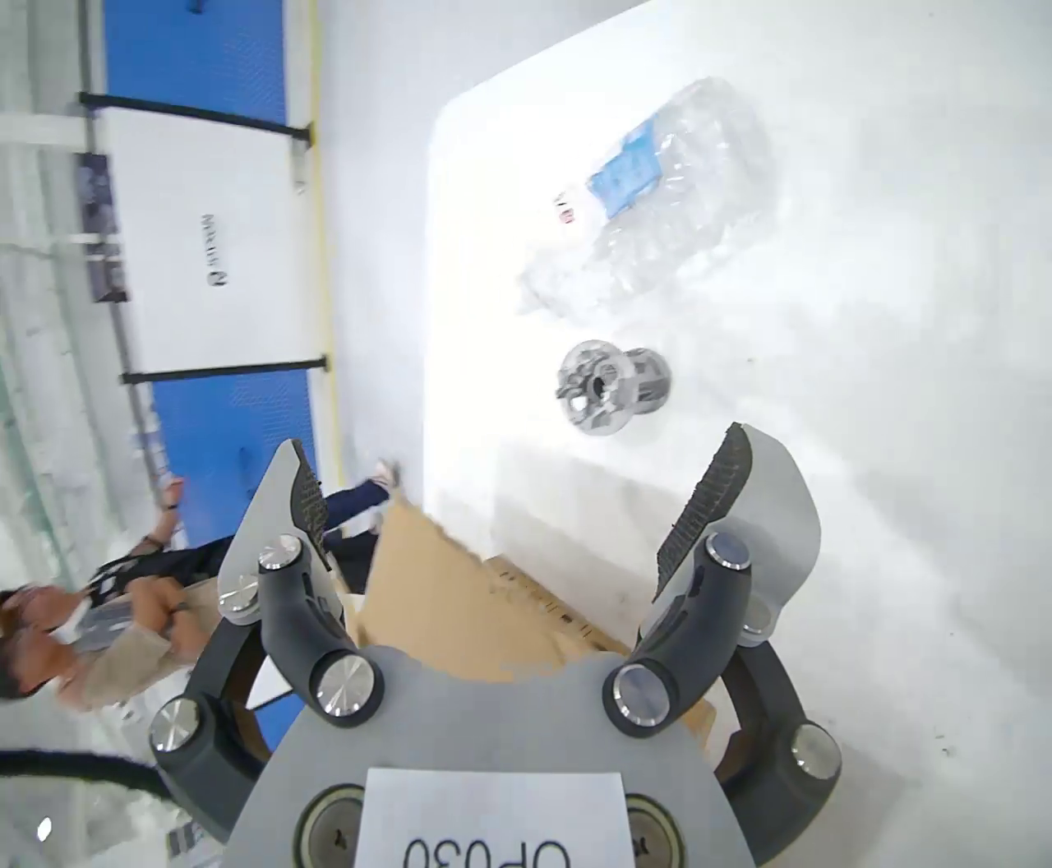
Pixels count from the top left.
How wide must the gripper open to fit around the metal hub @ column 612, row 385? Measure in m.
0.051

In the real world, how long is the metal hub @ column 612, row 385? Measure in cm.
7.3

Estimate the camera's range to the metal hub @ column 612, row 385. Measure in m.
0.219

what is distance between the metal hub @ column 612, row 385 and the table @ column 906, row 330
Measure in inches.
5.3

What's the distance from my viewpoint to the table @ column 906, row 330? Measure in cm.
15.5

